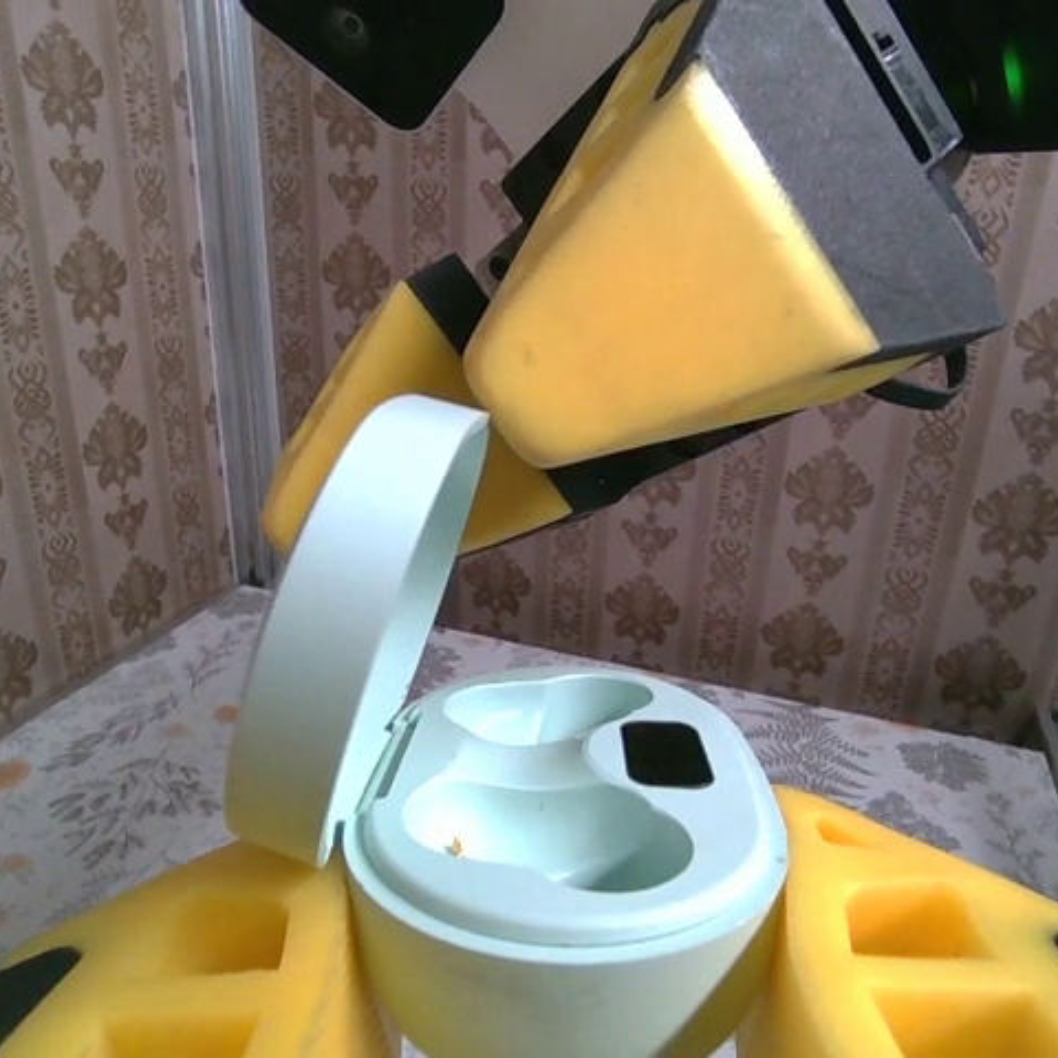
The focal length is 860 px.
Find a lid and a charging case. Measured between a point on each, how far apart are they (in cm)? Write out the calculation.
Lid: at (360, 589), depth: about 6.6 cm
Charging case: at (635, 915), depth: about 5.9 cm
Gap in the image plane: about 3.0 cm
Depth gap = 6.6 - 5.9 = 0.7 cm
Distance = sqrt(gap in the image plane^2 + depth gap^2) = sqrt(3.0^2 + 0.7^2) = 3.1 cm
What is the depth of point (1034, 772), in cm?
60.9
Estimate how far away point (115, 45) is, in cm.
64.0
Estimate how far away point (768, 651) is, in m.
0.748
